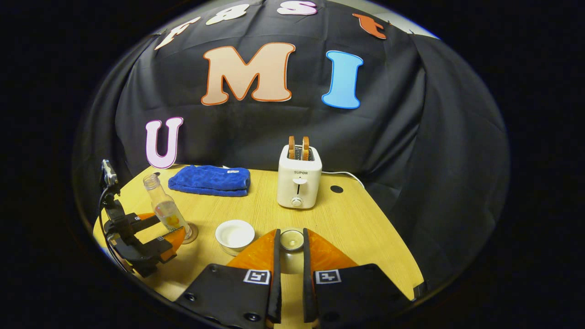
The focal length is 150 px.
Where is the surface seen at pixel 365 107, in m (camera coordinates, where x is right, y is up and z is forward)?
(0.313, 0.296, 0.521)

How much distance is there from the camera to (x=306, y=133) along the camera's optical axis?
60.9 centimetres

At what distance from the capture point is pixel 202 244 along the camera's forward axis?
0.28 meters

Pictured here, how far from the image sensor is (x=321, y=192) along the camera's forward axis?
1.822 feet

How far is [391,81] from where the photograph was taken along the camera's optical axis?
1.449 feet

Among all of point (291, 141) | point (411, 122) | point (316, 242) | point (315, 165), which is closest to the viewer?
point (316, 242)

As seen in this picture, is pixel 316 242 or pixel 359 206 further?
pixel 359 206

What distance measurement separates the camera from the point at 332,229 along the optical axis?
14.78 inches

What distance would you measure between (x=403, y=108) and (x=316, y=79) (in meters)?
0.44

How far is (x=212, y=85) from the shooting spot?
0.45m

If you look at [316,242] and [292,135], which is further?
[292,135]

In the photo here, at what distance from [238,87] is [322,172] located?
1.881ft

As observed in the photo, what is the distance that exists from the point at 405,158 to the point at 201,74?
1080mm

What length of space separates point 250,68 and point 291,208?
625mm

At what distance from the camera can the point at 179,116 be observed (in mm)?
516

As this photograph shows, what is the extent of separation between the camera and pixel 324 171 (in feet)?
2.21

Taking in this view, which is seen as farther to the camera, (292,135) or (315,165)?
(292,135)

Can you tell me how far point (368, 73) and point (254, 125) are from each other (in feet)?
1.90

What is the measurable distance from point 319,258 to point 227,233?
0.27 meters

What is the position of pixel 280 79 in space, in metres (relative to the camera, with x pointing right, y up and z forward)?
(-0.047, 0.404, 0.485)

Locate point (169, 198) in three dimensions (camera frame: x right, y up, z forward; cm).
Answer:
(-27.1, -7.5, 23.0)

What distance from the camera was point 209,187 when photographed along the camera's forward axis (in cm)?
47.9

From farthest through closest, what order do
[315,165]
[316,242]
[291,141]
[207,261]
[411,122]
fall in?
[411,122] > [291,141] > [315,165] > [207,261] > [316,242]
